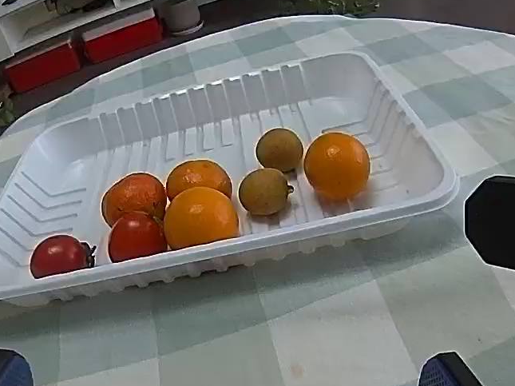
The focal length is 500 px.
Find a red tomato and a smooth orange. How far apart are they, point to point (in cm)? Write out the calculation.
Red tomato: pixel (135, 235), depth ≈ 25.6 cm
Smooth orange: pixel (201, 213), depth ≈ 24.9 cm
Offset across the image ≈ 3.7 cm
Depth offset = 25.6 − 24.9 = 0.7 cm
Total distance = √(offset across the image² + depth offset²) = √(3.7² + 0.7²) = 3.8 cm
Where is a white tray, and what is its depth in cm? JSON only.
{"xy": [64, 173], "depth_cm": 39.1}
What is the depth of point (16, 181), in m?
0.344
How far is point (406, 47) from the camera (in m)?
0.415
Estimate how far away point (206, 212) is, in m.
0.250
